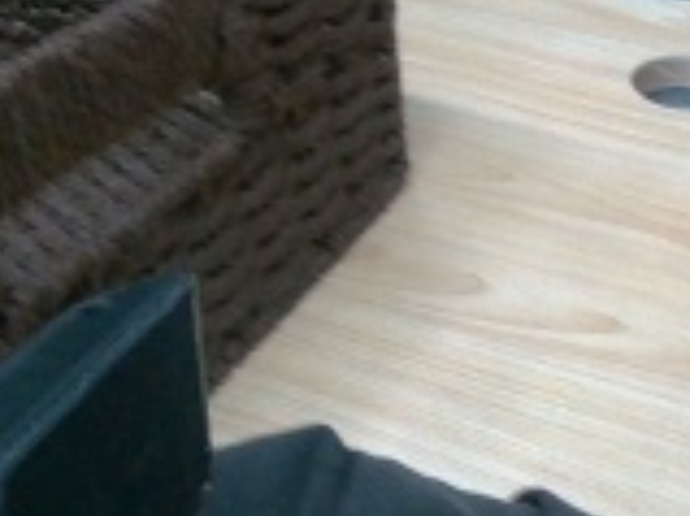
Which sits closer to the camera, pixel (x=653, y=362) or pixel (x=462, y=500), in this frame?
Pixel (x=462, y=500)
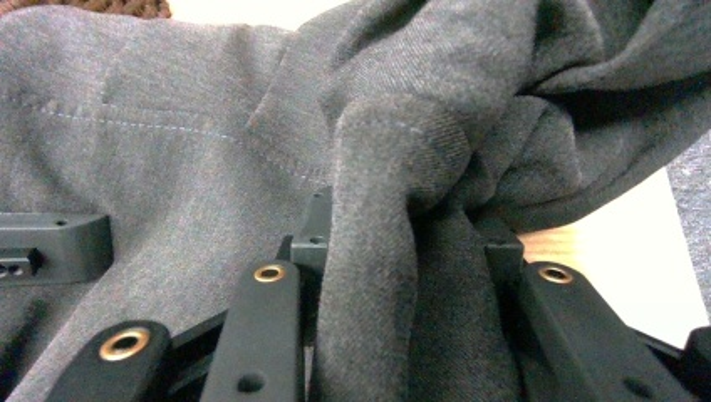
Which sits closer to the camera, pixel (x=378, y=170) or pixel (x=61, y=56), in this frame?
Pixel (x=378, y=170)
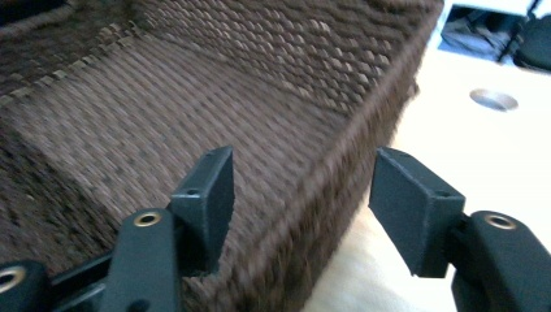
Which sits closer to the camera, pixel (x=480, y=22) or pixel (x=259, y=178), in this frame?
Pixel (x=259, y=178)
